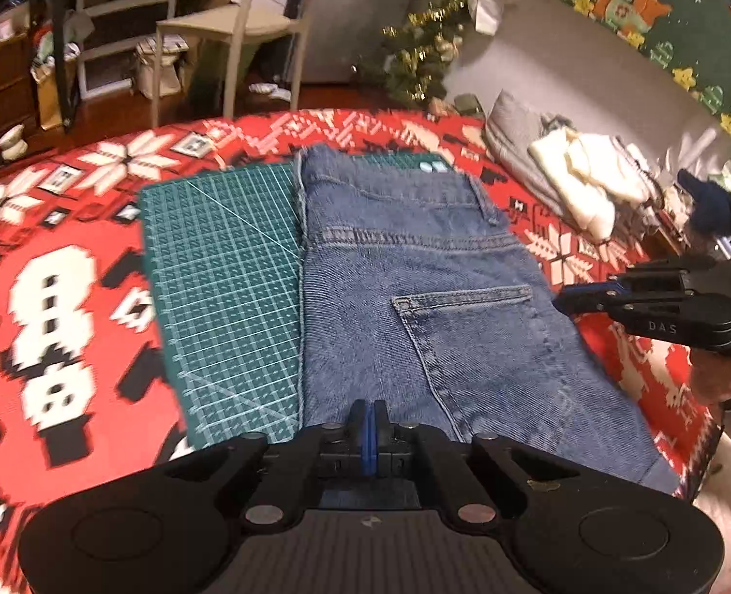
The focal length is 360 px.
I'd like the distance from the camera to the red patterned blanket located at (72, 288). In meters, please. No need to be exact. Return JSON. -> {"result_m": 0.17}
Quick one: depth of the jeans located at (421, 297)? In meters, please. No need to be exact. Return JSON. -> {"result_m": 0.21}
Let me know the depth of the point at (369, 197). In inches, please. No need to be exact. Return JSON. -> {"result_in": 9}
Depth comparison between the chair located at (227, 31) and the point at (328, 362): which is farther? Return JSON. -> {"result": "chair located at (227, 31)"}
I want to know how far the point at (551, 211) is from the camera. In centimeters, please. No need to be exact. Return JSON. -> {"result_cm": 38}
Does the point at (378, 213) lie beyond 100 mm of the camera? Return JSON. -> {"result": true}
